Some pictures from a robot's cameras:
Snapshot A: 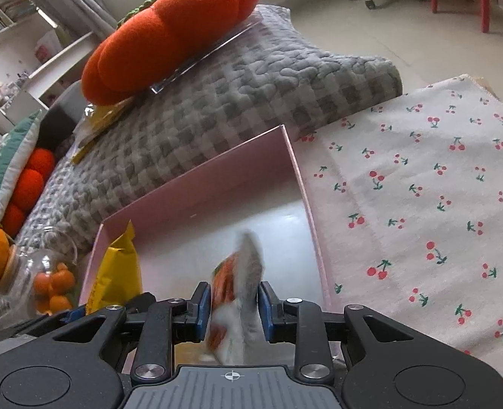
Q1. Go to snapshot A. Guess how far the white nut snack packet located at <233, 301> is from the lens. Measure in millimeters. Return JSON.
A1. {"result_mm": 124}

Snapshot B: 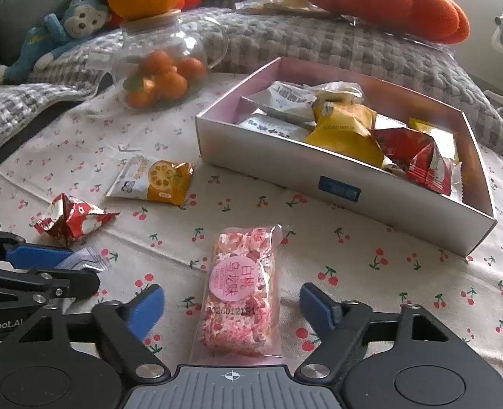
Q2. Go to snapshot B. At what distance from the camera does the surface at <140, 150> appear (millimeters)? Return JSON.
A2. {"result_mm": 277}

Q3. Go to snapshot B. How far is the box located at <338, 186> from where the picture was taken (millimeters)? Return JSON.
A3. {"result_mm": 198}

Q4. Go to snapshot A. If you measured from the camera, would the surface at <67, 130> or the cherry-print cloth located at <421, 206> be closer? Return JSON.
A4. {"result": "cherry-print cloth located at <421, 206>"}

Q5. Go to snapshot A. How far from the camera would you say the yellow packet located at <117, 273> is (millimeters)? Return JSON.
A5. {"result_mm": 193}

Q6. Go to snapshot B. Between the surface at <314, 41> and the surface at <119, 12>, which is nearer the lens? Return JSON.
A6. {"result": "surface at <119, 12>"}

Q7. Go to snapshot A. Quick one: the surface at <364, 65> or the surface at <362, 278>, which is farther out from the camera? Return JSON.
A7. {"result": "surface at <364, 65>"}

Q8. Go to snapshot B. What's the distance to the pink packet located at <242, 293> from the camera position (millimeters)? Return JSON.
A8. {"result_mm": 135}

